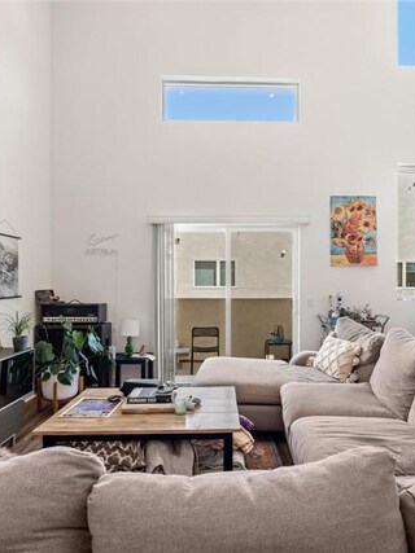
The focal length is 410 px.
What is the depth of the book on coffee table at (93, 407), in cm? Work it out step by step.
Endpoints: (60, 415), (119, 402)
Actual span ~ 37.7 cm
Span in pixels = sqrt((119 - 60)**2 + (415 - 402)**2) = 60 px
Depth = focal length * actual span / span in pixels = 410 * 37.7 / 60 = 257.6 cm
